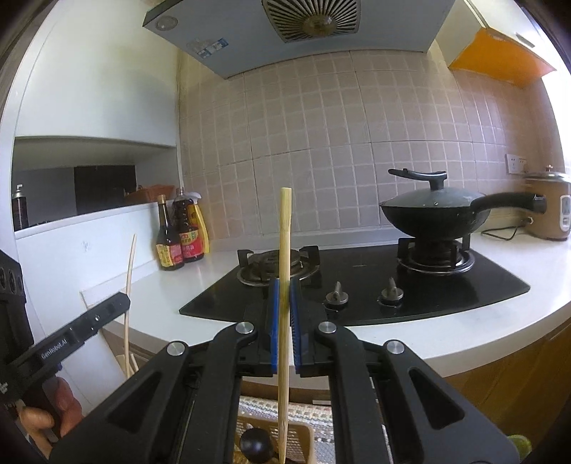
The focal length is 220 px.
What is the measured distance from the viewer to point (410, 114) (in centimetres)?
62.5

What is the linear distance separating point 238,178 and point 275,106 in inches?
12.68

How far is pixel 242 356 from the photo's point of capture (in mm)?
70

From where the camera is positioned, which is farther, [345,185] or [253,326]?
[345,185]

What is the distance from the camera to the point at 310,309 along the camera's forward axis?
0.096 metres

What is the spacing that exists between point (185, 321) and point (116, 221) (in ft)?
1.513

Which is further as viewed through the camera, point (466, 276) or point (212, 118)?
point (212, 118)

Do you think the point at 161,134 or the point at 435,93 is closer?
the point at 435,93

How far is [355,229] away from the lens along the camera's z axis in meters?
0.769

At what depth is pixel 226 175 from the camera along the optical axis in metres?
0.855

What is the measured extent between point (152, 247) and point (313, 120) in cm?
76.2

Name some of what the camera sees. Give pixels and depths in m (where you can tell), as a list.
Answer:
- hob (357,286): 0.425 m
- holder (307,439)
- lidded wok (435,214): 0.346 m
- dark round knob (255,444)

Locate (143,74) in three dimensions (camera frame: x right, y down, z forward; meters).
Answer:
(-0.591, -0.661, 0.595)

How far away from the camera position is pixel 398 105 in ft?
2.068

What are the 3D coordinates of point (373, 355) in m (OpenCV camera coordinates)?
(0.034, 0.046, 0.069)

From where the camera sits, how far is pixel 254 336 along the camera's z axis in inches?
3.06

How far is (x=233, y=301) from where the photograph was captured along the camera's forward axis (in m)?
0.434

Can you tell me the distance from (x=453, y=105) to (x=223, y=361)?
1000mm
